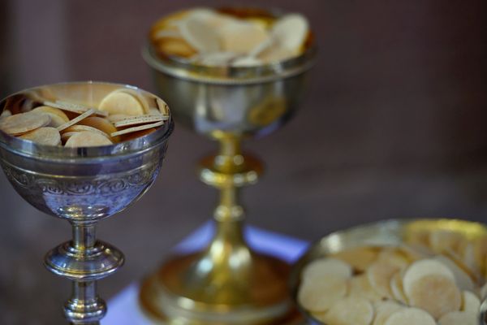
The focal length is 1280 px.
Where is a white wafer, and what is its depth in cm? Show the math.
Location: (74, 107)
Opposite edges: (43, 102), (107, 114)
Size in the image = sqrt((107 - 43)^2 + (114 - 102)^2) = 65 px
True size ≈ 3.4 cm
Distance = focal length * true size / size in the image = 1280 * 3.4 / 65 = 67.0 cm
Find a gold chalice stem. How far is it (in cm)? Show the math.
Location: (223, 260)
Opposite edges: (212, 323), (239, 136)
Size in the image = sqrt((239 - 212)^2 + (323 - 136)^2) = 189 px
True size ≈ 12.8 cm
Distance = focal length * true size / size in the image = 1280 * 12.8 / 189 = 86.7 cm
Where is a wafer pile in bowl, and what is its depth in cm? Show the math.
Location: (230, 36)
Opposite edges: (149, 36), (310, 37)
Size in the image = sqrt((310 - 149)^2 + (37 - 36)^2) = 161 px
True size ≈ 10.5 cm
Distance = focal length * true size / size in the image = 1280 * 10.5 / 161 = 83.5 cm
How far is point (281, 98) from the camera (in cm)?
81.4
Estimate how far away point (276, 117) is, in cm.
82.4
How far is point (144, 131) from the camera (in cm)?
65.1
